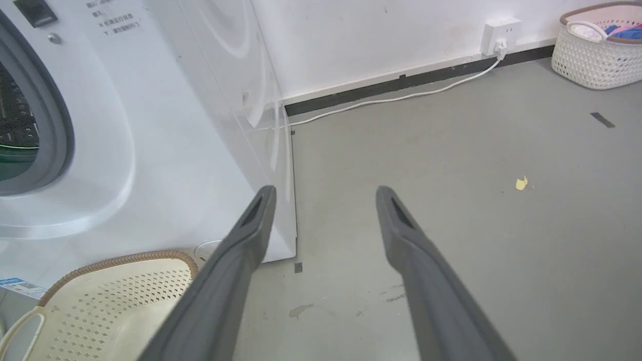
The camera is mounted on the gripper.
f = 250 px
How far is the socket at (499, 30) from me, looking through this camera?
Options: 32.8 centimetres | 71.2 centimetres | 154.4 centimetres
71.2 centimetres
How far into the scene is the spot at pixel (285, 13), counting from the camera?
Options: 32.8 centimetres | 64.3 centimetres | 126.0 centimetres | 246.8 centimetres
64.3 centimetres
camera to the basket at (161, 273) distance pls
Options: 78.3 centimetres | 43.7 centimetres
43.7 centimetres
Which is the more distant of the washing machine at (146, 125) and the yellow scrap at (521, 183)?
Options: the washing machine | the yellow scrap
the yellow scrap
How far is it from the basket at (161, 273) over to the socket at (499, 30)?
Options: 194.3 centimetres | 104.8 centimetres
104.8 centimetres
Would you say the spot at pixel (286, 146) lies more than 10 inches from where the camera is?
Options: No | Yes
Yes
